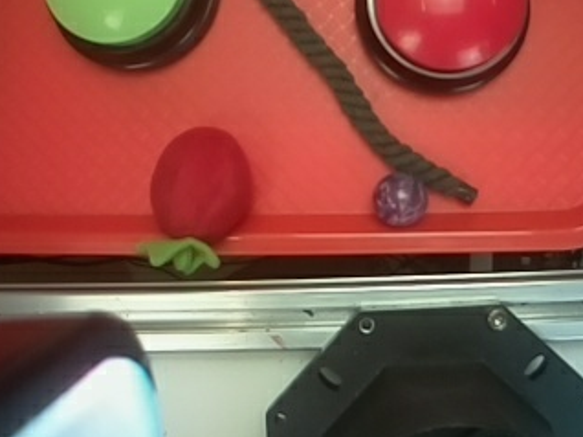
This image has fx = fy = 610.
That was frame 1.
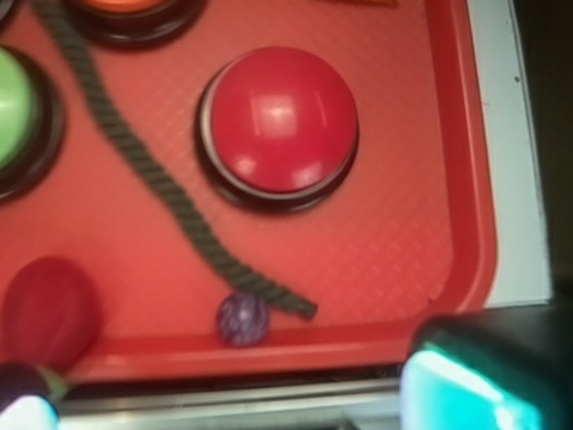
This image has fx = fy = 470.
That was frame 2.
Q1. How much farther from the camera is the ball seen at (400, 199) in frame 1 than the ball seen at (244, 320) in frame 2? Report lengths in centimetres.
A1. 6 centimeters

